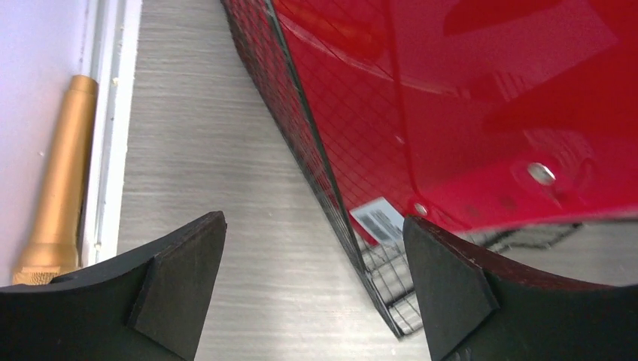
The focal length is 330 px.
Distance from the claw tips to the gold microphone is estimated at 279 mm.
